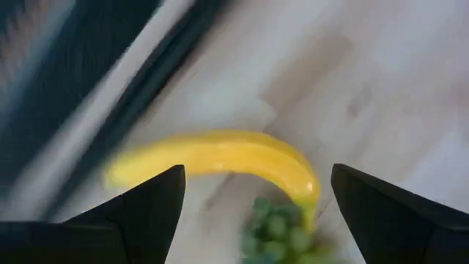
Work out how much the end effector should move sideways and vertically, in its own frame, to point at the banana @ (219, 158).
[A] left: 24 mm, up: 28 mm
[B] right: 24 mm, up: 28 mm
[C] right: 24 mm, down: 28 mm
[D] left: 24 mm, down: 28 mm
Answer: [D]
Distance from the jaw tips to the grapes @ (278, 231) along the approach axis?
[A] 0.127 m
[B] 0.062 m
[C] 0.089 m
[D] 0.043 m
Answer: [B]
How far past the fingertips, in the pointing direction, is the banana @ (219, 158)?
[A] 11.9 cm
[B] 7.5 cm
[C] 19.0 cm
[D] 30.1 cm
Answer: [B]
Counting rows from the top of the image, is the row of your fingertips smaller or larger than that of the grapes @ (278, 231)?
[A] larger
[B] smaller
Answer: [B]
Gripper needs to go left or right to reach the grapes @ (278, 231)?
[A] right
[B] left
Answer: [A]
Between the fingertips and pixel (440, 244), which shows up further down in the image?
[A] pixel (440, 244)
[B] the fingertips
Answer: [A]
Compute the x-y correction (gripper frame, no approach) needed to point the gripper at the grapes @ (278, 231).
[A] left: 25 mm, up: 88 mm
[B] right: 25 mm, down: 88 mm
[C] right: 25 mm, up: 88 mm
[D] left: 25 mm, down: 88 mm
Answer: [B]
